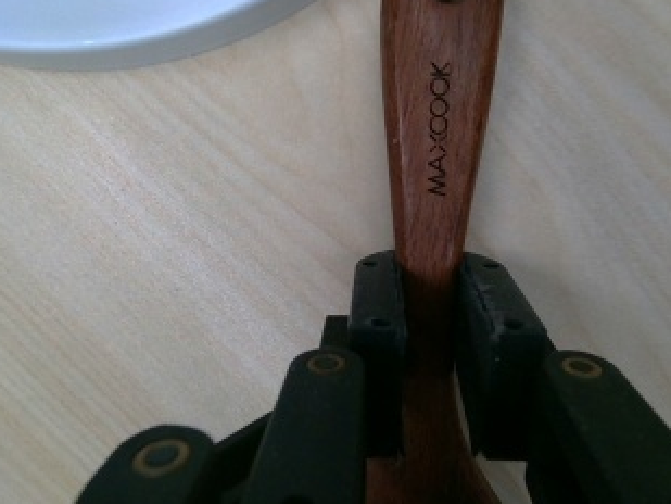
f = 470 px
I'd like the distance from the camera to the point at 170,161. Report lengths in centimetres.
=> 11.3 cm
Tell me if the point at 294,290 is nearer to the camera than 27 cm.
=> yes
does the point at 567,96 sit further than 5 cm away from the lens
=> yes
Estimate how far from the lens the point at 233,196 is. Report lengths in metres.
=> 0.113 m
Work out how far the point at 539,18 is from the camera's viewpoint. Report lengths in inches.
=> 3.9 in
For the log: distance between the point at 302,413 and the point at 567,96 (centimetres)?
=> 9.0 cm
